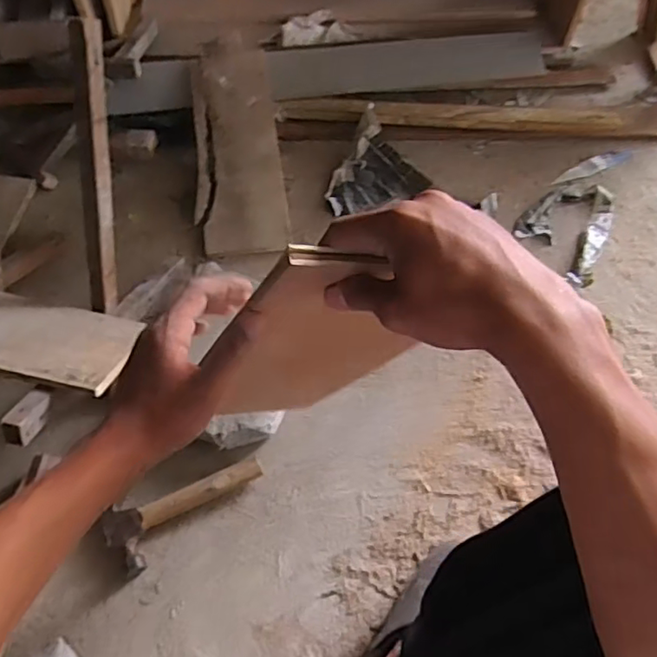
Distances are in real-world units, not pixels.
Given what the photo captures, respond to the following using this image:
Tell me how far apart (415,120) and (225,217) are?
0.416m

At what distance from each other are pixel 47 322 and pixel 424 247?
0.613 meters

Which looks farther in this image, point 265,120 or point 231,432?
point 265,120

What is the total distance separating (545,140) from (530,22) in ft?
1.005

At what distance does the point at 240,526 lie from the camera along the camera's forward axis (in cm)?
79.0

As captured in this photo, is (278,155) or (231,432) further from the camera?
(278,155)

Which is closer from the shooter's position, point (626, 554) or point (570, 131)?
point (626, 554)

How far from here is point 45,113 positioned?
3.490 feet

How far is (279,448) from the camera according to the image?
840mm

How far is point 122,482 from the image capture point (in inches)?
14.00

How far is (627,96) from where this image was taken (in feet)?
3.980

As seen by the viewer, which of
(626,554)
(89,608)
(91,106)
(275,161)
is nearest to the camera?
(626,554)

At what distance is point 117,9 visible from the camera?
1148 millimetres

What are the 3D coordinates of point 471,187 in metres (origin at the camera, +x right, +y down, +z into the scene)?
(0.270, -0.267, 1.113)

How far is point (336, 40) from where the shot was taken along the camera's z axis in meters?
1.219

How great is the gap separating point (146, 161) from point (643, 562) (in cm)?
106.2

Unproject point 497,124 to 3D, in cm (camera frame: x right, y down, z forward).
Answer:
(32.5, -39.1, 112.6)

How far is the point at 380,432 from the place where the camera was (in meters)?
0.853

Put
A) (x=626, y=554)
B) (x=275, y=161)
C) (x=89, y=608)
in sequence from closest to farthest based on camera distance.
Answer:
(x=626, y=554)
(x=89, y=608)
(x=275, y=161)

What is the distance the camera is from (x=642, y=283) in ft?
3.251

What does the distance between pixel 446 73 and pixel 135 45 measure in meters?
0.622

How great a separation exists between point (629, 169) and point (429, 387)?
0.615m

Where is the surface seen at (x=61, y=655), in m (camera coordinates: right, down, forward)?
(-0.289, 0.355, 0.637)
